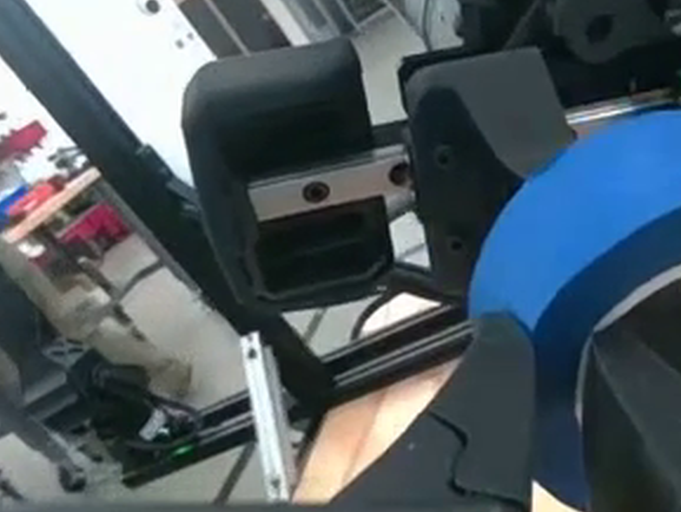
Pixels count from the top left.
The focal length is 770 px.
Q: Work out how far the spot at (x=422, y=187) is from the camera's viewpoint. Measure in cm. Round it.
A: It's roughly 18 cm from the lens.
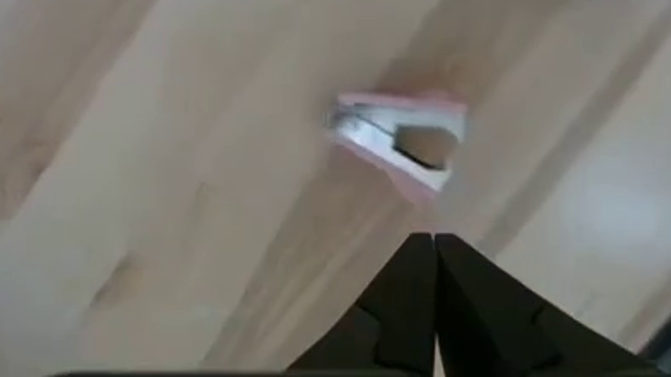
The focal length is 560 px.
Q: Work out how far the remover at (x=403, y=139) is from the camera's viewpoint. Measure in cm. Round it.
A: It's roughly 24 cm from the lens.
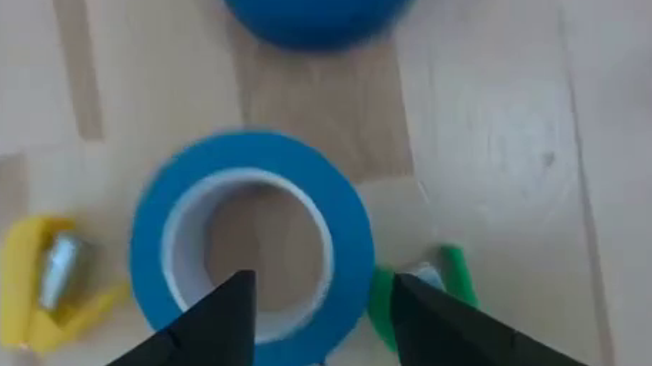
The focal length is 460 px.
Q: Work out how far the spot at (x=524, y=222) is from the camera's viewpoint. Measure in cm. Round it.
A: It's roughly 13 cm from the lens.
